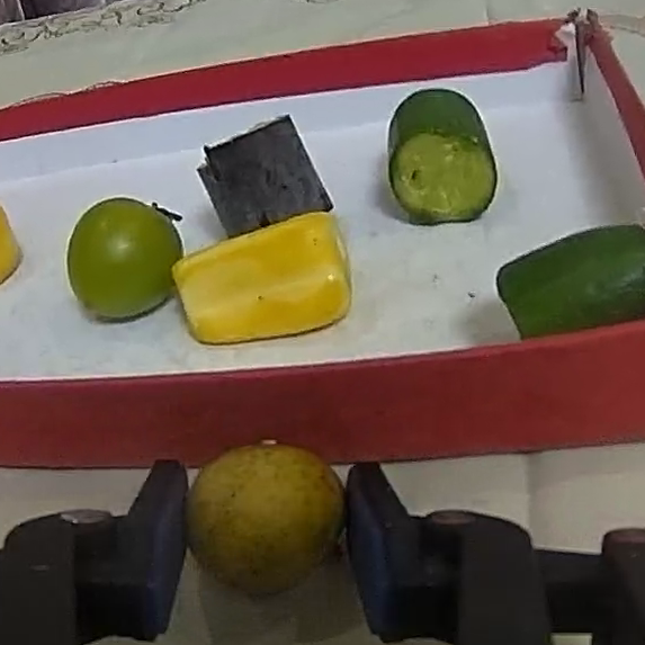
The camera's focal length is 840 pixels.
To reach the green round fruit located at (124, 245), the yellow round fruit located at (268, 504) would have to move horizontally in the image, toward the left.
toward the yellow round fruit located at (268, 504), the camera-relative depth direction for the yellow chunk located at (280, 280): closer
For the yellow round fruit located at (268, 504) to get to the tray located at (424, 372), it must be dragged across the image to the right.
